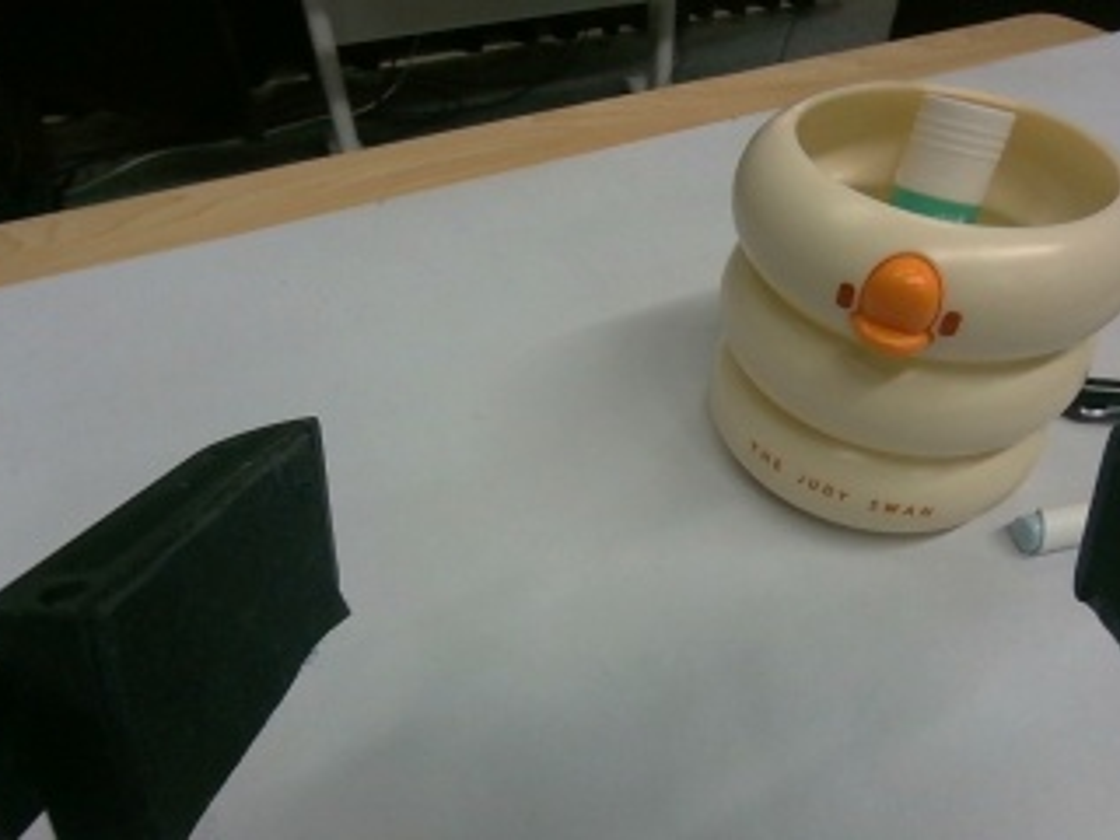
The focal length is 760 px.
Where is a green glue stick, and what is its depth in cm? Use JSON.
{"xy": [960, 131], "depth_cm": 20.4}
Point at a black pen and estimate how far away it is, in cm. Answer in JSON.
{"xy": [1114, 400], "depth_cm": 25.7}
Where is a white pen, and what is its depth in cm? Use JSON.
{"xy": [1048, 530], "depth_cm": 21.4}
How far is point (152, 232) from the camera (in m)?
0.364
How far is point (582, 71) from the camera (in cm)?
201.6
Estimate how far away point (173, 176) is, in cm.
157.7
